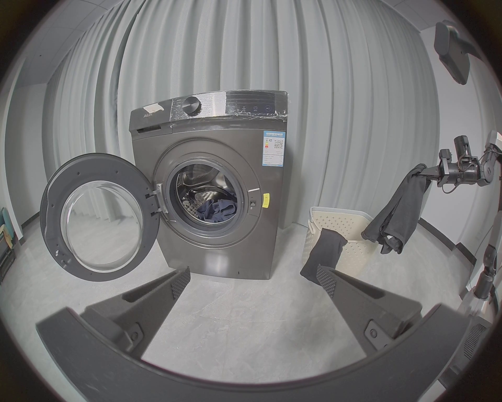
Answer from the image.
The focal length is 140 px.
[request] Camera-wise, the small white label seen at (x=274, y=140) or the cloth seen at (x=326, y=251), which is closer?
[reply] The small white label
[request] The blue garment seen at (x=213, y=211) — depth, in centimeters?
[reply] 71.2 cm
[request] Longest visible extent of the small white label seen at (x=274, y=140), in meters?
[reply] 0.109 m
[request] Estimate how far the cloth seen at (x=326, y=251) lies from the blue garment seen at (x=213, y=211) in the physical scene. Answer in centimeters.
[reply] 57.8 cm
